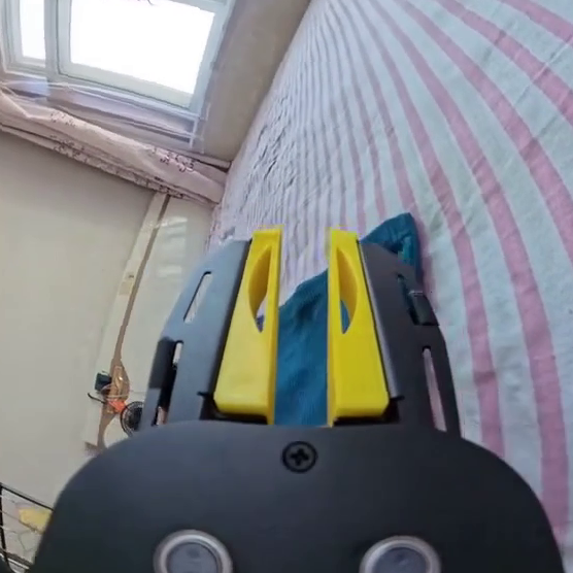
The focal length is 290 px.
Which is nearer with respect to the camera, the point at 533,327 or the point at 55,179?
the point at 533,327

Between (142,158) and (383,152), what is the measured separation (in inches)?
95.37

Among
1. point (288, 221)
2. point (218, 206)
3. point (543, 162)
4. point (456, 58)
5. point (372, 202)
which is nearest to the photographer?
point (543, 162)

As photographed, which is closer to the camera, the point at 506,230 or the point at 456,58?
the point at 506,230

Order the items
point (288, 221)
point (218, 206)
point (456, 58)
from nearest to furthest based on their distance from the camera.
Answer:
point (456, 58), point (288, 221), point (218, 206)

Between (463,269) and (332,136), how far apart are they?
404 mm

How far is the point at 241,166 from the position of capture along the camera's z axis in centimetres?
178.1

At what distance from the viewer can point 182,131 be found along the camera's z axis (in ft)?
7.179

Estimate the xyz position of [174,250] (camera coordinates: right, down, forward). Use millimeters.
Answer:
(-974, -287, 2405)

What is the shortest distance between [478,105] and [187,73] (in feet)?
8.368

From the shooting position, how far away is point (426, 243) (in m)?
0.235

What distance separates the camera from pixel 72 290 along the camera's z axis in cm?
198.5

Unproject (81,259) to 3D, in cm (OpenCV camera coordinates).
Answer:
(-171.3, -16.1, 208.3)

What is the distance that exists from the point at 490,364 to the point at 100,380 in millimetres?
2263

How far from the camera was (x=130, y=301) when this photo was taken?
6.966 ft

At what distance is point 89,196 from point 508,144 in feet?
9.731

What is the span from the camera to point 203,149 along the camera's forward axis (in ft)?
7.614

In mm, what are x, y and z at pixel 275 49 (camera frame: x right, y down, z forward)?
(-93, -1525, 1479)

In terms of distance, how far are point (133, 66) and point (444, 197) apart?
2795mm

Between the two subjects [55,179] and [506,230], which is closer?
[506,230]

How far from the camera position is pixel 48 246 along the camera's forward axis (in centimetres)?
197.3

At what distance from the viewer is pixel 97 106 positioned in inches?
74.44

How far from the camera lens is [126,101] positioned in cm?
198.9
